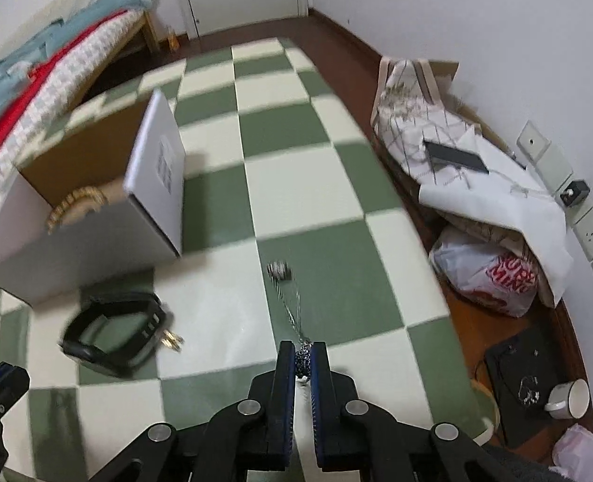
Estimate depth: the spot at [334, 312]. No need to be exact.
~17 cm
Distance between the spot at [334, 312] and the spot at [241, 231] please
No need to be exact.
~8 cm
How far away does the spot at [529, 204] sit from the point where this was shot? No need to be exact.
~42 cm
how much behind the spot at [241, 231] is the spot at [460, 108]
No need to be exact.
~49 cm
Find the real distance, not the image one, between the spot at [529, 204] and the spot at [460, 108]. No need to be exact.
~42 cm
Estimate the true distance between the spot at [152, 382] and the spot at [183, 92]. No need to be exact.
~34 cm
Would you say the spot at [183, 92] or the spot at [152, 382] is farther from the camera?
the spot at [183, 92]
